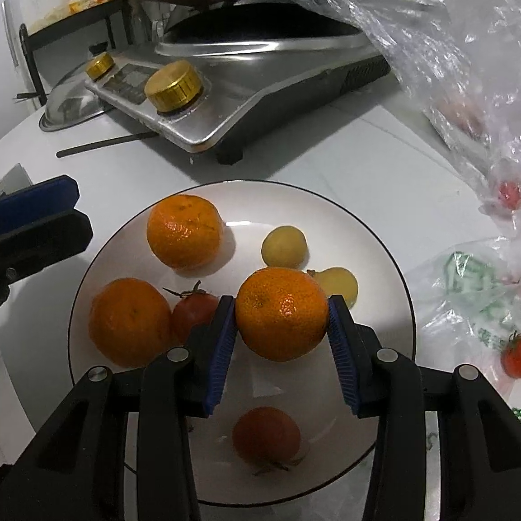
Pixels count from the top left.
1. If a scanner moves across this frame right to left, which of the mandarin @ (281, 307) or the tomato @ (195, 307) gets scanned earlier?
the mandarin
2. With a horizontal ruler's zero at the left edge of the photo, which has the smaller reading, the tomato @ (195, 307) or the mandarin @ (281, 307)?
the tomato
